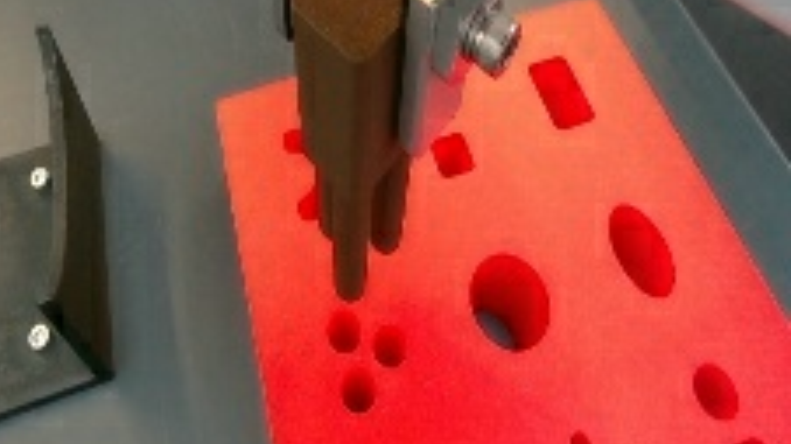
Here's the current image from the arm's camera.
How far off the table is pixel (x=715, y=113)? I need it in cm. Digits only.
0.0
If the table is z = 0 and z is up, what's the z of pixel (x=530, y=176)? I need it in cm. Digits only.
4.9
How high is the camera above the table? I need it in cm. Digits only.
27.5
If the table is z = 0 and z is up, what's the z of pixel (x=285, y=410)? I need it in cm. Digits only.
5.0
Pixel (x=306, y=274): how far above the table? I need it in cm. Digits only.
5.0
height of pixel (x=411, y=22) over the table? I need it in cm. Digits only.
18.9
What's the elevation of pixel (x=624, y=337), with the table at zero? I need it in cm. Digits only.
5.0
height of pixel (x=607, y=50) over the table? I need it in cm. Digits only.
4.9
